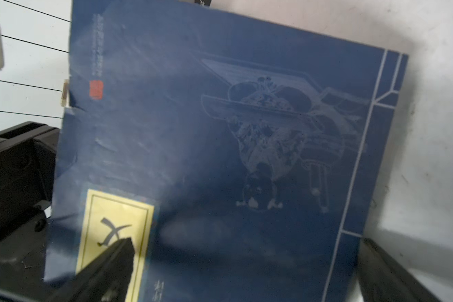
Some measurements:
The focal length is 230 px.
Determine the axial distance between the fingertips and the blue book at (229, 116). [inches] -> 0.7
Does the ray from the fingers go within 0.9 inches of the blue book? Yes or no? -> No
